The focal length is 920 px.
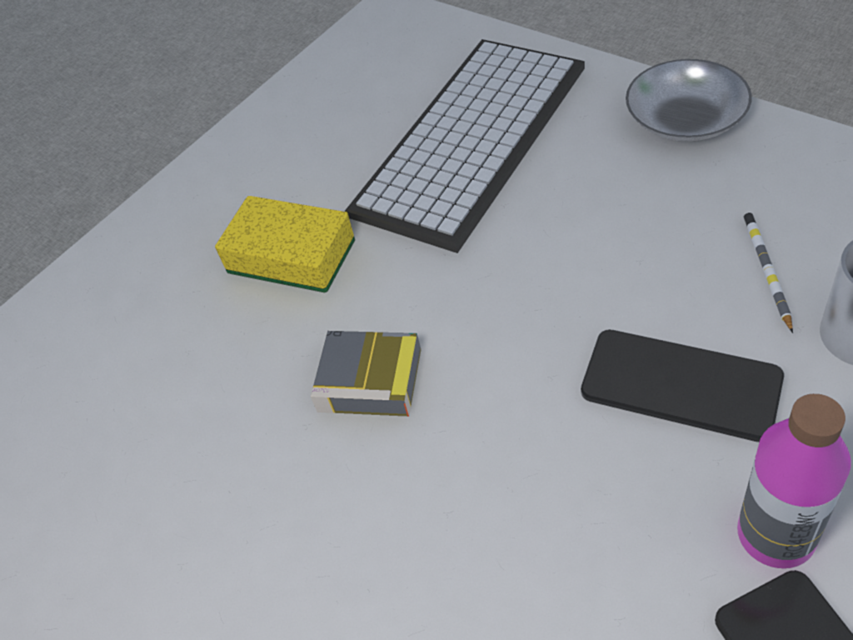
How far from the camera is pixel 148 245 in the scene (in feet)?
3.146

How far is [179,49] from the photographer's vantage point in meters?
2.377

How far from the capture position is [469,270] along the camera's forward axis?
87.4cm

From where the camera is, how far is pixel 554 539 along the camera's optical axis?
695 mm

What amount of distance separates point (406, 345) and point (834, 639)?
39.2 cm

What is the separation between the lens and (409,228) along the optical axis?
2.953 feet

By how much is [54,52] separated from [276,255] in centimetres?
191.4

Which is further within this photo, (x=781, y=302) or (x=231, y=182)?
(x=231, y=182)

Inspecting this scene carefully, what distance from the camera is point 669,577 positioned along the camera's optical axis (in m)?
0.665

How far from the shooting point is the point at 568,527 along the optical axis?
0.699m

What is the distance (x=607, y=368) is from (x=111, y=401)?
446 millimetres

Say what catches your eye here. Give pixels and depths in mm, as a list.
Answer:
- pen (769, 270): 812 mm
- bowl (688, 99): 973 mm

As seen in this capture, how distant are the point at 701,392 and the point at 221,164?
1.897ft

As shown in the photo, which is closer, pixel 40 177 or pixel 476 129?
pixel 476 129

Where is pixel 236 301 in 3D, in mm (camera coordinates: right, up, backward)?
(-185, 18, -892)

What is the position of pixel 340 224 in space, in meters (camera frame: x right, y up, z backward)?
(-0.083, 0.091, -0.881)

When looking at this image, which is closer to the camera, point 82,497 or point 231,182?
point 82,497

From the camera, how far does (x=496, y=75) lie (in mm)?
1023
